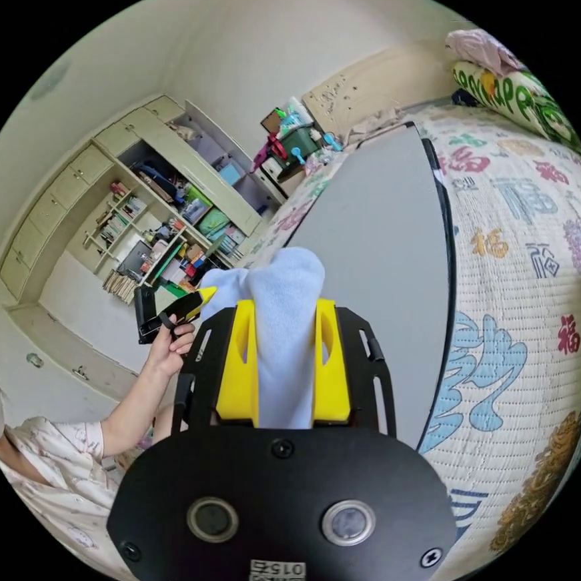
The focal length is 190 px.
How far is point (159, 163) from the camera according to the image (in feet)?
8.649

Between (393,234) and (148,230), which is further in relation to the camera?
(148,230)

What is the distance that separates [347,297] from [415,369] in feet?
0.724

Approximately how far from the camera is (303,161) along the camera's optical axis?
8.014 feet

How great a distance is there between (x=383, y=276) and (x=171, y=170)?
4.220 meters

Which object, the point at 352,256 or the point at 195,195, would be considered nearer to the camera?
the point at 352,256

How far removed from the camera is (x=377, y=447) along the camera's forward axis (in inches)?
1.59

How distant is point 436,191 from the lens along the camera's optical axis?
444 millimetres

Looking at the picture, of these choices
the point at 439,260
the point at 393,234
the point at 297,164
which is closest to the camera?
the point at 439,260

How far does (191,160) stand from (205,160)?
1.703 ft

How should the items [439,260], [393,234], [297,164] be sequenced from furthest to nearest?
[297,164] → [393,234] → [439,260]

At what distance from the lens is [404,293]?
1.092 ft

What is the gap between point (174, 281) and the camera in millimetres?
3307

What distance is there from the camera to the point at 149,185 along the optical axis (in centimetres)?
256.2

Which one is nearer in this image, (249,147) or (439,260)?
(439,260)

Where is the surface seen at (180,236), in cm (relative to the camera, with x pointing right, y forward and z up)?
(-204.7, 312.0, 104.8)

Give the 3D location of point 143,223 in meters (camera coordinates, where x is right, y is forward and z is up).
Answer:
(-3.054, 3.106, 1.464)

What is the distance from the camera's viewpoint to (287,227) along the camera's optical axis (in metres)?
1.144

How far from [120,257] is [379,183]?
14.374 ft

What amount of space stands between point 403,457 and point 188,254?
3.911 meters

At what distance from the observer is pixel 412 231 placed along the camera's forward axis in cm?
40.7

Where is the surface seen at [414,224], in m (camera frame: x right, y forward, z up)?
(0.320, 0.415, 0.176)

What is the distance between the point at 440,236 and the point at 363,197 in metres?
0.436
